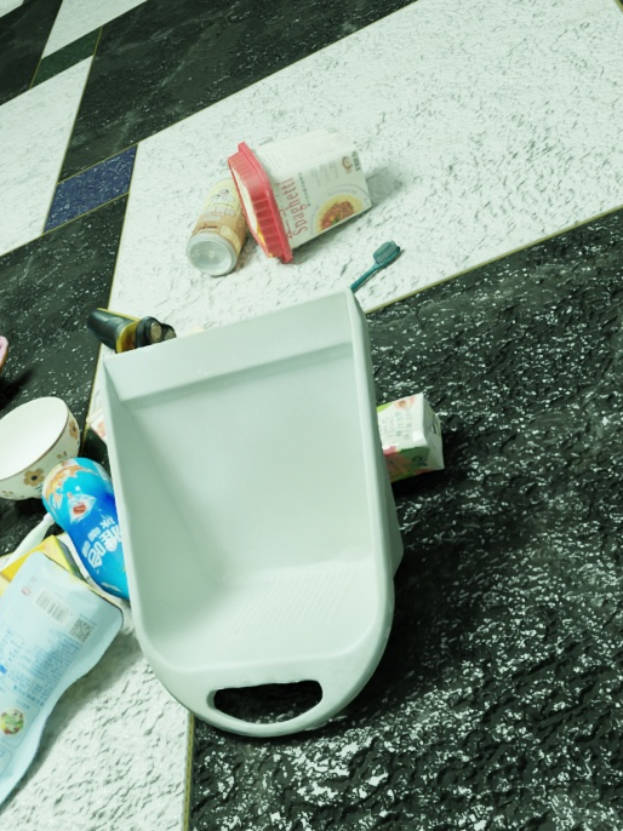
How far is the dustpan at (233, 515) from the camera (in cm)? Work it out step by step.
Opposite edges: (225, 325), (293, 733)
Actual size ≈ 28.9 cm
Size in the image = √((293 − 225)² + (733 − 325)²) = 414 px
Focal length ≈ 1110 px
Depth = focal length × actual size / size in the image = 1110 × 28.9 / 414 = 77.5 cm
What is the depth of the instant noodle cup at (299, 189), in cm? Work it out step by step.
Opposite edges: (244, 142), (284, 262)
Actual size ≈ 13.5 cm
Size in the image = √((284 − 244)² + (262 − 142)²) = 126 px
Depth = focal length × actual size / size in the image = 1110 × 13.5 / 126 = 118.9 cm
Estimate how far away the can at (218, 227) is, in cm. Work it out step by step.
Opposite edges: (231, 178), (194, 268)
Actual size ≈ 11.0 cm
Size in the image = √((231 − 194)² + (268 − 178)²) = 97 px
Depth = focal length × actual size / size in the image = 1110 × 11.0 / 97 = 125.9 cm
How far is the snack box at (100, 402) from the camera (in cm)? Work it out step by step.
Opposite edges: (203, 326), (102, 441)
Actual size ≈ 15.3 cm
Size in the image = √((203 − 102)² + (441 − 326)²) = 153 px
Depth = focal length × actual size / size in the image = 1110 × 15.3 / 153 = 111.0 cm
